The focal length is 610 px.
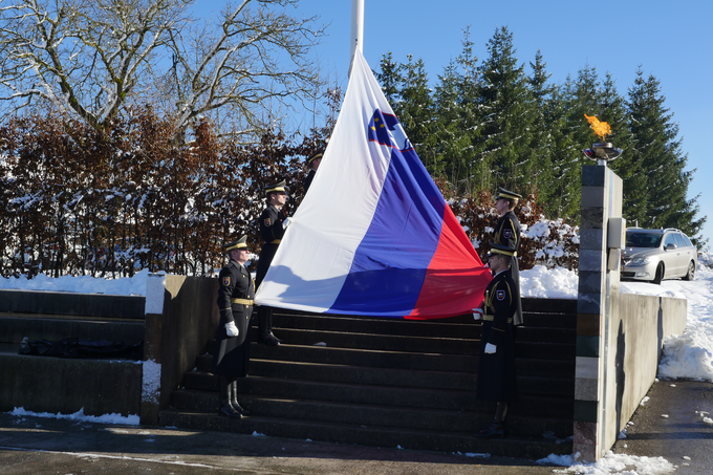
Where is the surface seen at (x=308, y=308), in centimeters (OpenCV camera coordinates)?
(-55, 82, 702)

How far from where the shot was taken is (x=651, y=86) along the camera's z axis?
45688 mm

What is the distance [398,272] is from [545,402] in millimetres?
2279

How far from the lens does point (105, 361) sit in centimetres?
725

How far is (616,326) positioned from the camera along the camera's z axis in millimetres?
6309

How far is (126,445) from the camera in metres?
6.20

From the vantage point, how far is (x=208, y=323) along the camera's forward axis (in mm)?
8078

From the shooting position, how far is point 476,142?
115ft

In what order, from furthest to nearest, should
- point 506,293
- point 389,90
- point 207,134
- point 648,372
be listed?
point 389,90 > point 207,134 > point 648,372 > point 506,293

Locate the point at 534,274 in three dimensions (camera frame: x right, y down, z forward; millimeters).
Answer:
(3172, 655, 10898)

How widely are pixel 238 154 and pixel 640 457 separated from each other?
822 centimetres

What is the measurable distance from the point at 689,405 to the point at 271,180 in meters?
7.59

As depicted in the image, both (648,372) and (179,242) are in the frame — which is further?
(179,242)

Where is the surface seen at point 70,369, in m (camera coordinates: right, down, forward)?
(-3.42, 1.58, 7.31)

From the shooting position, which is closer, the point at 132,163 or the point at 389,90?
the point at 132,163

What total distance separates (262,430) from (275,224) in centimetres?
260

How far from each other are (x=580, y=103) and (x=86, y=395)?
43.4 m

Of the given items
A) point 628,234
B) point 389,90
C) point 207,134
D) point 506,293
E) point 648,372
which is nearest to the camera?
point 506,293

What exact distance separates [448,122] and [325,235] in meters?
27.5

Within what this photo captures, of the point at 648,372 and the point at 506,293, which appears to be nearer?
the point at 506,293

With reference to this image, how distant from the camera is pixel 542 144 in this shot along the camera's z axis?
125 ft

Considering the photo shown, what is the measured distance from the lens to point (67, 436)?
21.1 ft

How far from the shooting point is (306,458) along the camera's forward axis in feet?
19.1
